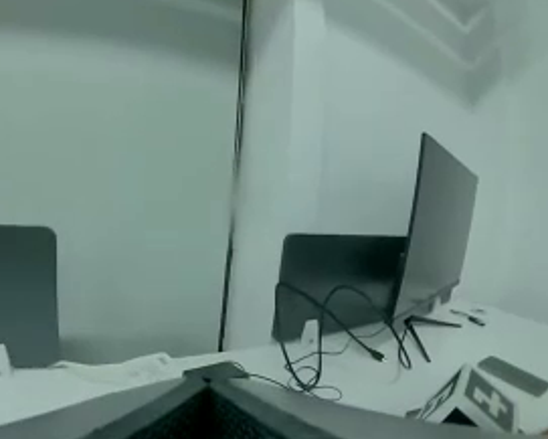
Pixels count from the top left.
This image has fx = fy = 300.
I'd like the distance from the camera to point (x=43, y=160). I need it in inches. approximately 22.1 in
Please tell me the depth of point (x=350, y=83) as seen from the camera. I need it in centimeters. approximately 81.2 cm
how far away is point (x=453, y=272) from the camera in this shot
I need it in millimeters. approximately 930 mm
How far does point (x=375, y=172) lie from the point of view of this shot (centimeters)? approximately 89.6 cm
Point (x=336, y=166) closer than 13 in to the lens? no
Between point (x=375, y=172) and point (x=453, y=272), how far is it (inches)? approximately 16.0 in
